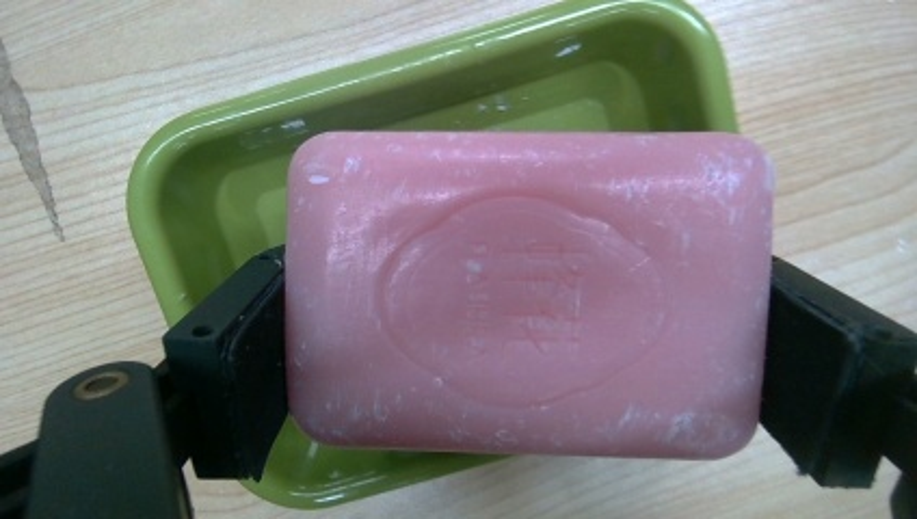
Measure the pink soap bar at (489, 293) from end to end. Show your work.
True span ≈ 7.4 cm
Opposite edges: (288, 292), (766, 296)
Span in the image = √((766 − 288)² + (296 − 292)²) = 478 px
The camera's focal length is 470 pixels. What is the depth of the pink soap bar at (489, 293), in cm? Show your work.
Depth = focal length × true span ÷ span in the image = 470 × 7.4 ÷ 478 = 7.3 cm
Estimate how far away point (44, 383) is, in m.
0.14
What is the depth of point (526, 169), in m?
0.07
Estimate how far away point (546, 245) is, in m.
0.07
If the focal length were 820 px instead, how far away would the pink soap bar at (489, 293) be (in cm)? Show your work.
Depth = focal length × true span ÷ span in the image = 820 × 7.4 ÷ 478 = 12.7 cm
